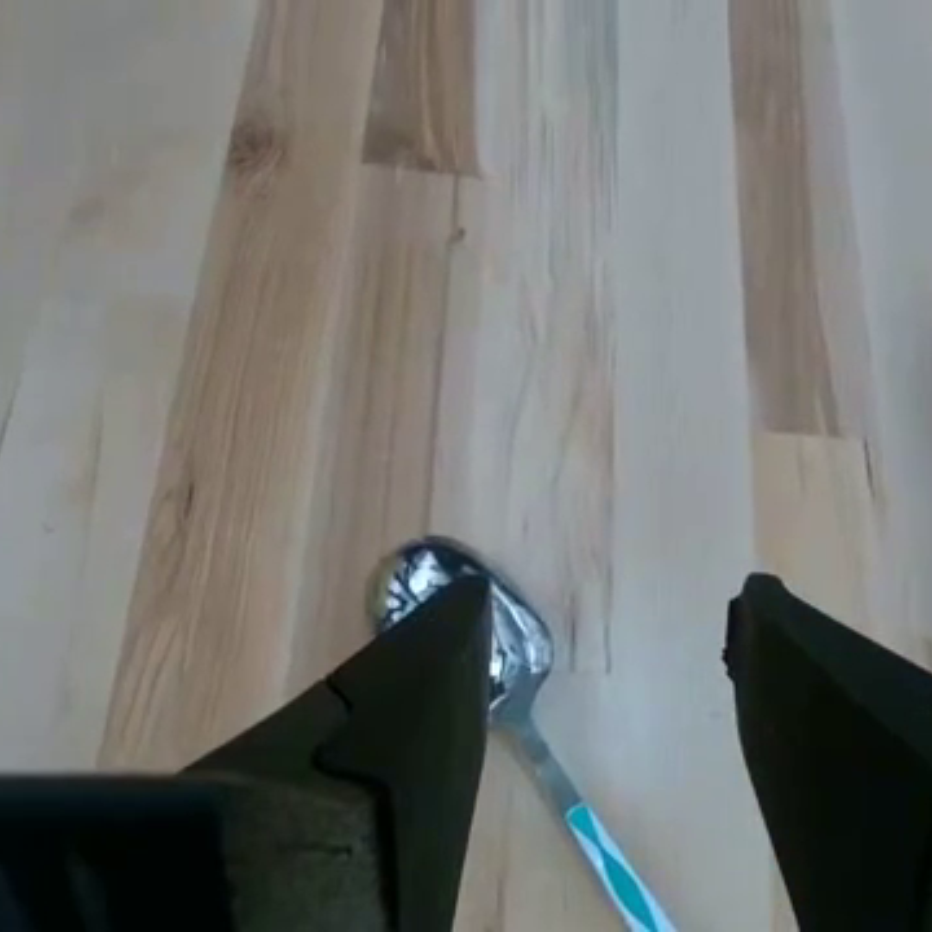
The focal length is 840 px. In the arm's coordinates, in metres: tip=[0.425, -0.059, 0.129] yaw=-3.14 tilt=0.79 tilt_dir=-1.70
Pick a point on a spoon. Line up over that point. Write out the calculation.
Spoon: at (513, 648)
Where the gripper would land: (510, 735)
Gap right in the image: about 0.000 m
Gap up in the image: about 0.021 m
Image right, in the arm's axes = (cos(yaw), sin(yaw)) = (cos(-3.14), sin(-3.14)) = (-1.000, -0.002)
Image up, in the arm's axes = (-sin(yaw), cos(yaw)) = (0.002, -1.000)
Move = gap right * image right + gap up * image up = 0.000 * (-1.000, -0.002) + 0.021 * (0.002, -1.000) = (0.000, -0.021) m
New position = tip + move = (0.425, -0.059) + (0.000, -0.021) = (0.425, -0.080) m
Length of the move = sqrt(0.000^2 + (-0.021)^2) = 0.021 m
Already lined up (within 0.02 m)? 0.021 >= 0.02, so no
